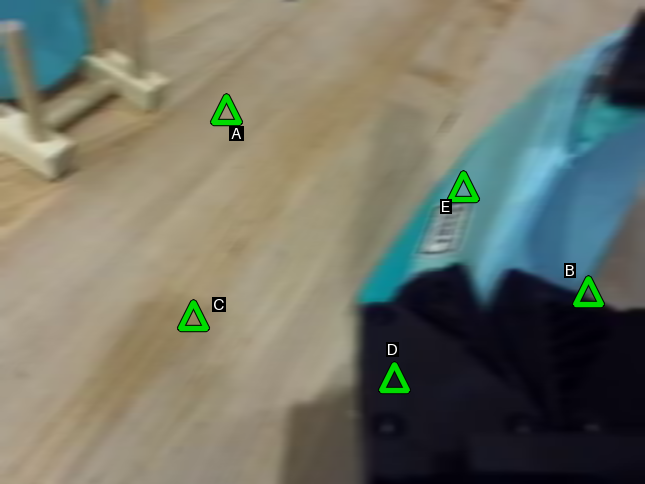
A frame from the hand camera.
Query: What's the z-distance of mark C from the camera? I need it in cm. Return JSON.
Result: {"value_cm": 23.7}
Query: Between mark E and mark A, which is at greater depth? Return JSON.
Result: {"value": "mark A"}
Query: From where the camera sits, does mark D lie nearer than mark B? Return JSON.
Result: {"value": true}
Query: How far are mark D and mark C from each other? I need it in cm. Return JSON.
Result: {"value_cm": 13.6}
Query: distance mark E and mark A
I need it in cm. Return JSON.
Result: {"value_cm": 15.3}
